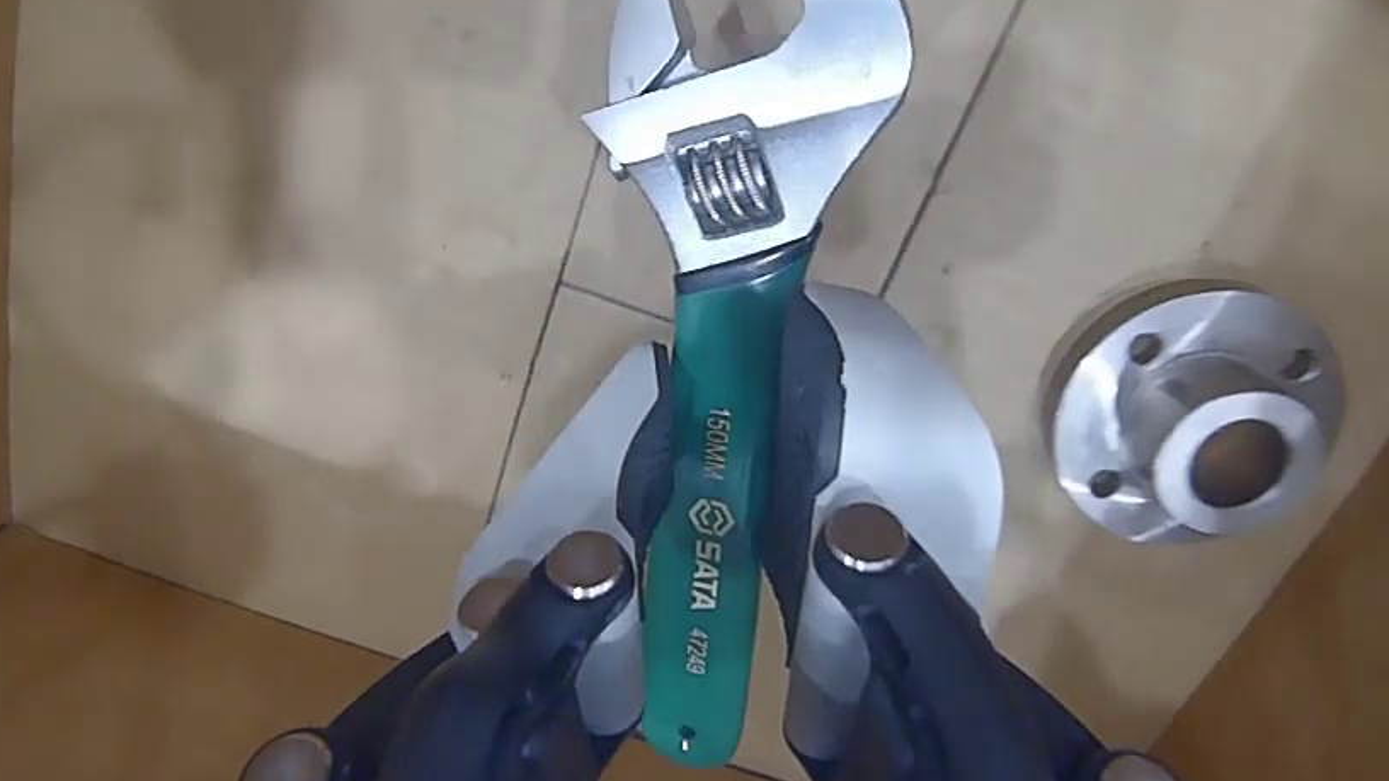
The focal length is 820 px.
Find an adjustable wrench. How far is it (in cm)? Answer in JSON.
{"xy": [739, 171], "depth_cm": 11.3}
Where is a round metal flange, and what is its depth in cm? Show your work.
Pixel: (1200, 434)
Opposite edges: (1048, 431), (1344, 389)
Size in pixels = √((1344 - 1048)² + (431 - 389)²) = 299 px
Real size ≈ 5.9 cm
Depth = focal length · real size / size in pixels = 820 · 5.9 / 299 = 16.2 cm
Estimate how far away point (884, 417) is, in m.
0.104
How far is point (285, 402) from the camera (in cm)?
17.5
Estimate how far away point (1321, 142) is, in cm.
13.9
